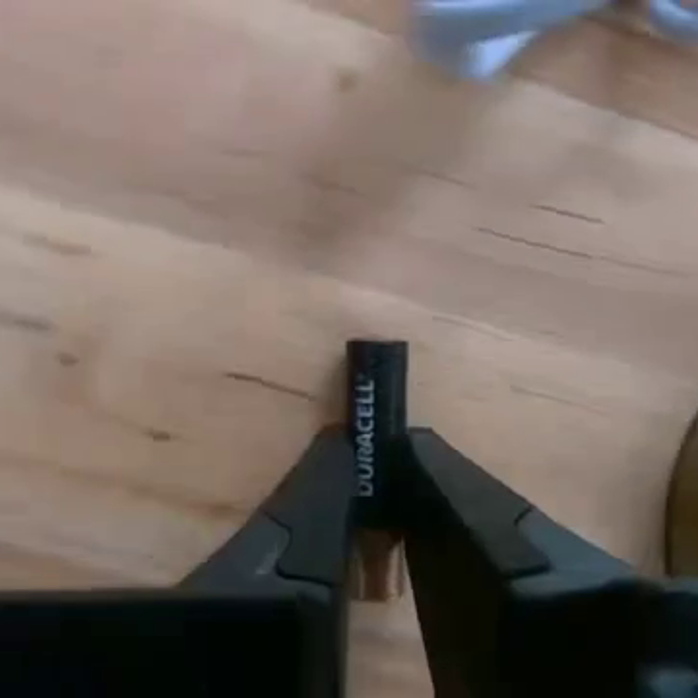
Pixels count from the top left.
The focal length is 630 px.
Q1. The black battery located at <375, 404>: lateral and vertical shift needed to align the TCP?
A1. 0.002 meters to the left and 0.013 meters up in the gripper's own frame.

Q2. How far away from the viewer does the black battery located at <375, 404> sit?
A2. 0.099 meters, roughly.

